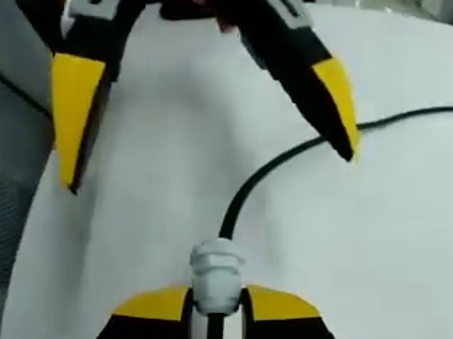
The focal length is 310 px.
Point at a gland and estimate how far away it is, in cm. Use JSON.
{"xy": [217, 280], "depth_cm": 10.9}
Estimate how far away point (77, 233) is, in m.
0.190
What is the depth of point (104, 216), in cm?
20.2
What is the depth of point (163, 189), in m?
0.218
